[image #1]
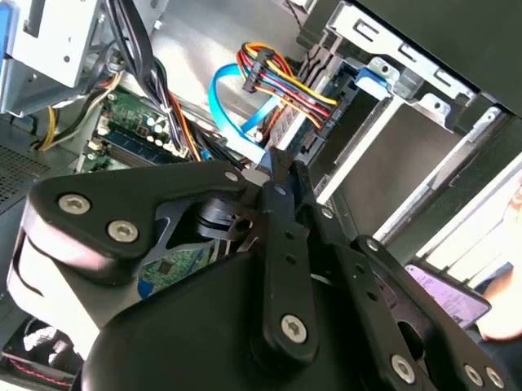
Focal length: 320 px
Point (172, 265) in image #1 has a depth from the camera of 41.7 centimetres.
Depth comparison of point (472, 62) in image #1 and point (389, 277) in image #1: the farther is point (472, 62) in image #1.
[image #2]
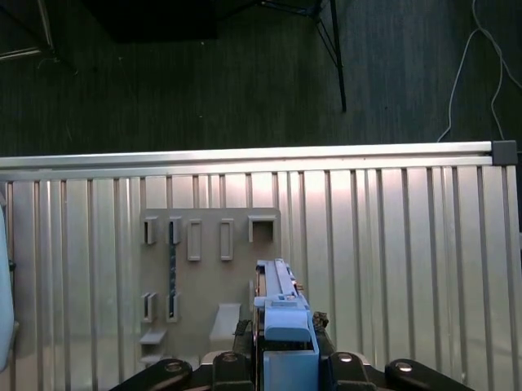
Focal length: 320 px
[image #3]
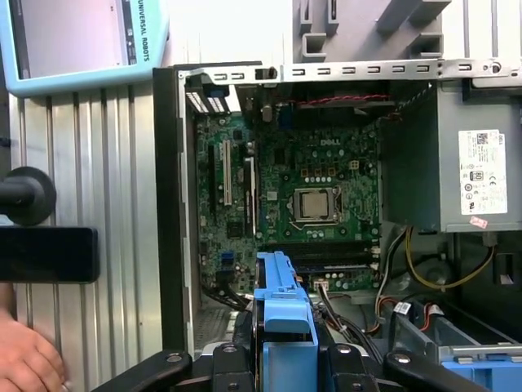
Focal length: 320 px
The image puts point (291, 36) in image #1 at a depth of 30.0 centimetres.
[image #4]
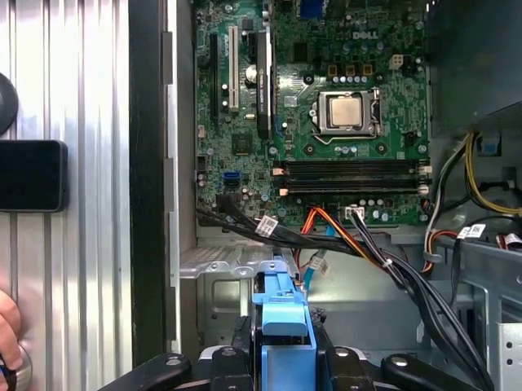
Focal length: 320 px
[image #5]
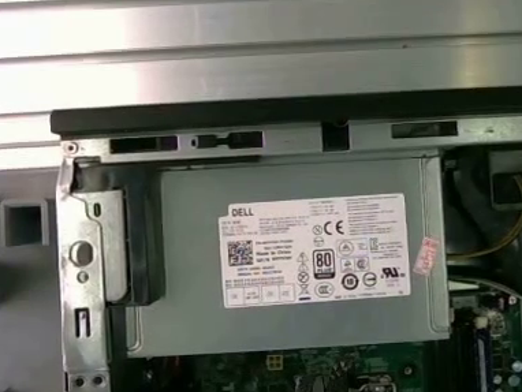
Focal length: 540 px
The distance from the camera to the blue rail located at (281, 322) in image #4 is 11.9 centimetres.
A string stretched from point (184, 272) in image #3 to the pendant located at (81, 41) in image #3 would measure 35.3 centimetres.
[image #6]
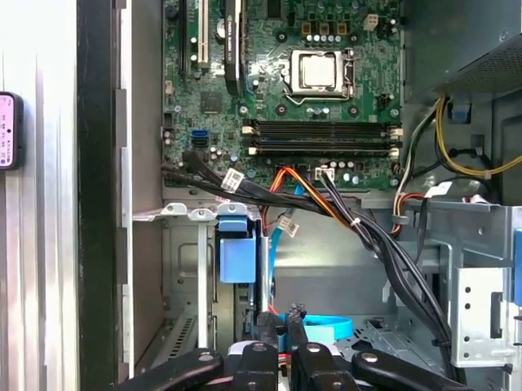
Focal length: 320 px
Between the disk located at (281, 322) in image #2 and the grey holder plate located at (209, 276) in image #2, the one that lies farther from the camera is the grey holder plate.
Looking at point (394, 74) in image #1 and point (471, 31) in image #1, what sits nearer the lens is point (471, 31) in image #1.
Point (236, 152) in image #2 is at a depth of 48.5 centimetres.
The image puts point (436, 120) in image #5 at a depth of 21.1 centimetres.
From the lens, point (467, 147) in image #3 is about 29.5 centimetres away.
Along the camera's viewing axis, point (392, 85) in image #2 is 133.2 centimetres out.
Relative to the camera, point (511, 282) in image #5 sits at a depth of 35.8 centimetres.
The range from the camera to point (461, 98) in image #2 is 134.3 centimetres.
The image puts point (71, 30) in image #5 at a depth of 38.6 centimetres.
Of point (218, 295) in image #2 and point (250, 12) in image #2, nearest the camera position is point (218, 295) in image #2.
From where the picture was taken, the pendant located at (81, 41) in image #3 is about 42.6 centimetres away.
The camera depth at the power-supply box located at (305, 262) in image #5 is 22.2 centimetres.
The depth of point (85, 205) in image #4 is 36.2 centimetres.
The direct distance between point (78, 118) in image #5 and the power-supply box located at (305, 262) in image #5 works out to 10.6 centimetres.
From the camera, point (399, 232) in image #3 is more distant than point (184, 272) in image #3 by 15.8 centimetres.
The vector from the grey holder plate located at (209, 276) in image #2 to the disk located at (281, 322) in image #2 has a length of 36.0 centimetres.
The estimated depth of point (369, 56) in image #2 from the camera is 133.3 centimetres.
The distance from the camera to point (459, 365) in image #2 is 48.8 centimetres.
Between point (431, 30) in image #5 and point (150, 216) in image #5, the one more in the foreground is point (150, 216) in image #5.
